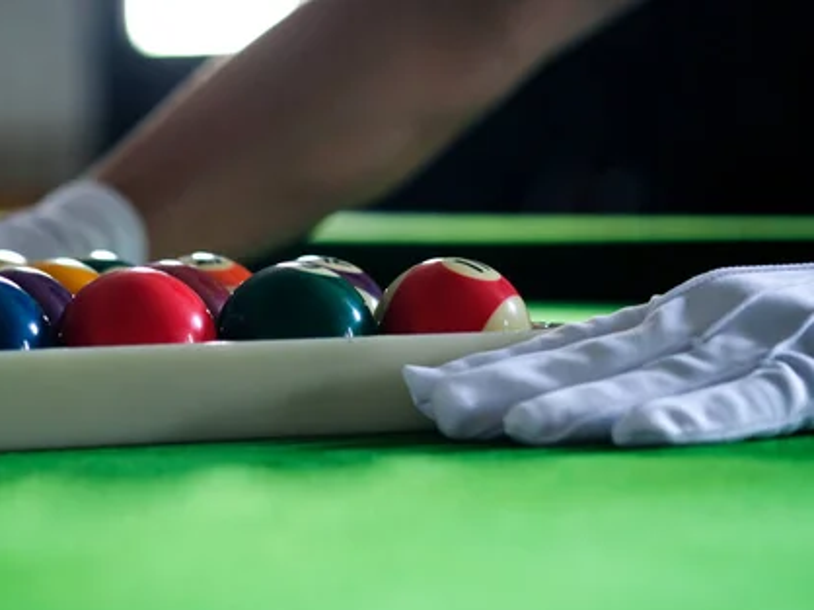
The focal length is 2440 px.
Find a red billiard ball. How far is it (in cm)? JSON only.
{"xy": [137, 312], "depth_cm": 91.9}
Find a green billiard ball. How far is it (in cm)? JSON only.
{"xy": [295, 306], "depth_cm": 92.6}
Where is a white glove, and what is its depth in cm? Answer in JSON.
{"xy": [61, 227], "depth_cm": 132.9}
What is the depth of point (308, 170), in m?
1.53
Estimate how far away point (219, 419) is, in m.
0.88
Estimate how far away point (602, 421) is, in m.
0.84
